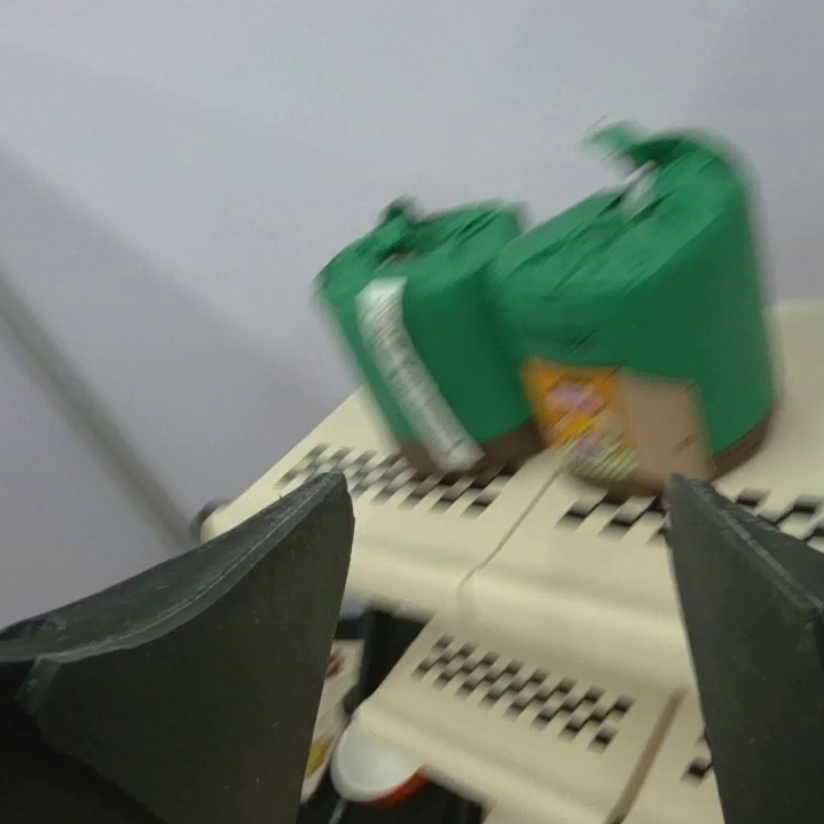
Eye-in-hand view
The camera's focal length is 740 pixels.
Operator: How much farther forward along the gripper's axis is the green roll seen at (402, 284) than the fingertips?
Robot: 180 millimeters
Operator: Which direction and how far sideways to align the fingertips with the green roll seen at (402, 284)?
Robot: 51 millimeters left
